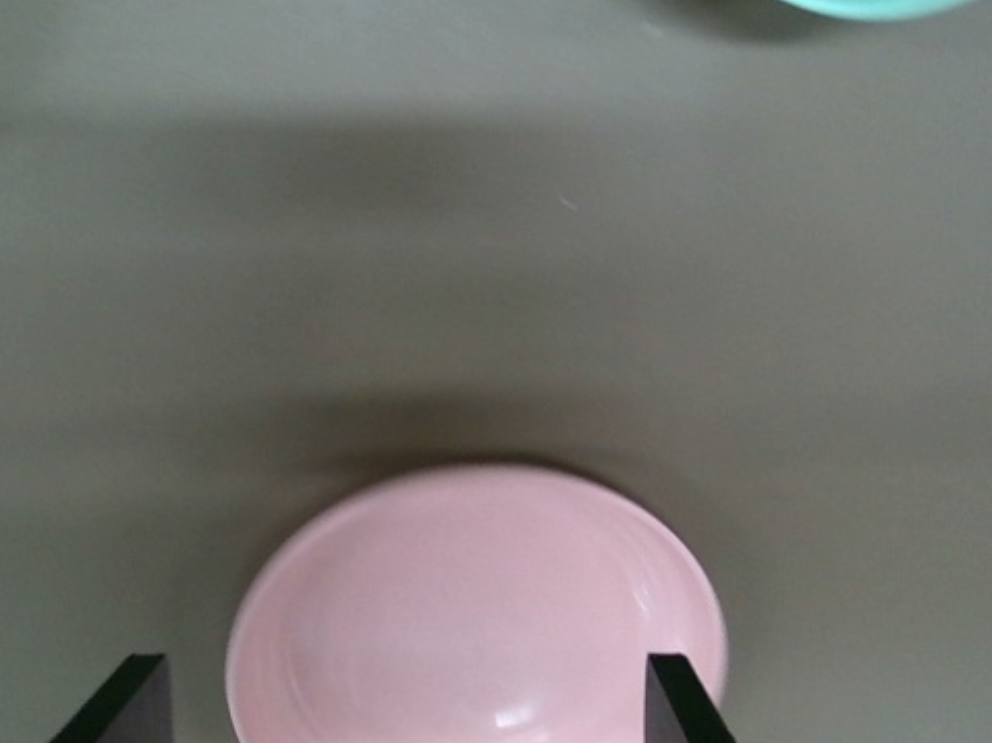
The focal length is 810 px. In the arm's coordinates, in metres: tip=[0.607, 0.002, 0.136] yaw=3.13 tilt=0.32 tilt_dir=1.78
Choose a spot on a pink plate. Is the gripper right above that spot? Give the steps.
Pink plate: at (438, 648)
Going straight down, the gripper lands at: (402, 386)
Error right in the picture ≈ 0.009 m
Error up in the picture ≈ -0.120 m
Picture right, in the arm's axes = (cos(yaw), sin(yaw)) = (cos(3.13), sin(3.13)) = (-1.000, 0.012)
Picture up, in the arm's axes = (-sin(yaw), cos(yaw)) = (-0.012, -1.000)
Move = error right · picture right + error up · picture up = 0.009 · (-1.000, 0.012) + (-0.120) · (-0.012, -1.000) = (-0.008, 0.120) m
Target = tip + move = (0.607, 0.002) + (-0.008, 0.120) = (0.599, 0.122) m
Length of the move = √((-0.008)² + 0.120²) = 0.120 m
Lined up (within 0.02 m)? 0.120 ≥ 0.02, so no
